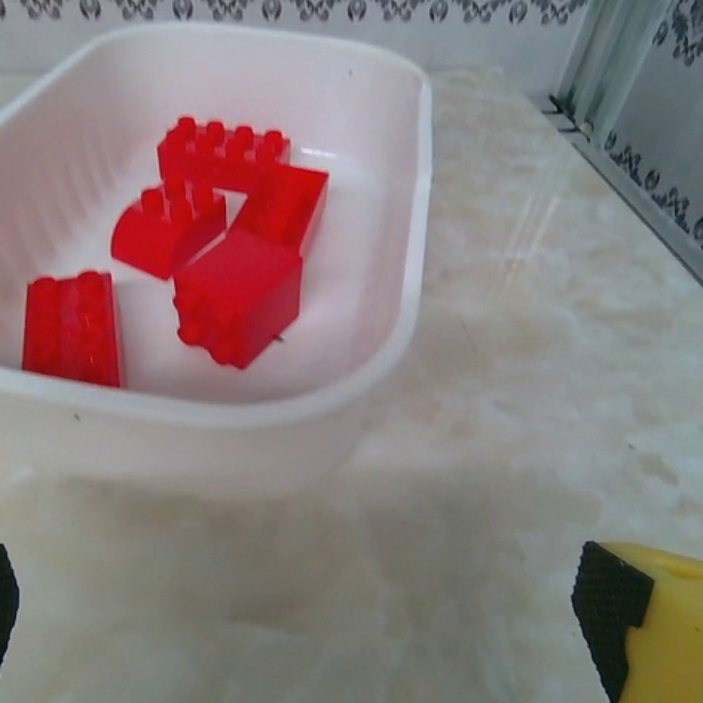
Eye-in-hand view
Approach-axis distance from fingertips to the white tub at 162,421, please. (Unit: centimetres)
4.3
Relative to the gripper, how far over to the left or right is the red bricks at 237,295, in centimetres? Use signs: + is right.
-2.1
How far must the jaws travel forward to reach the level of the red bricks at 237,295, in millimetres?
127
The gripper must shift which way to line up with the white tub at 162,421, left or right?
left
